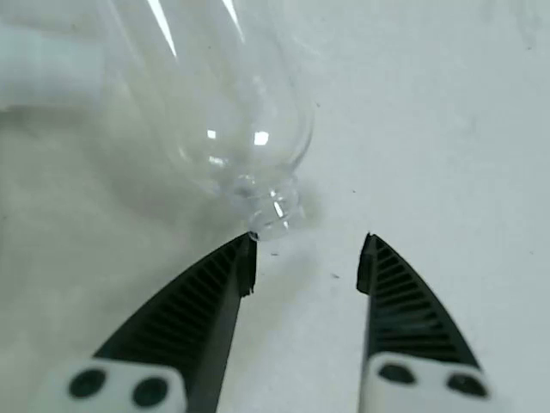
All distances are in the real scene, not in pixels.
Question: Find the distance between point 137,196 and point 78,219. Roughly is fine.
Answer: I'd say 0.02 meters.

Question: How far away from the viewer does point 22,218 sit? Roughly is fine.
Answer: Point 22,218 sits about 0.12 meters away.

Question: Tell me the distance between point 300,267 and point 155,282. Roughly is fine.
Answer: approx 0.06 meters

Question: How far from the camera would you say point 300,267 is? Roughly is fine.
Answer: The depth is 0.16 meters.

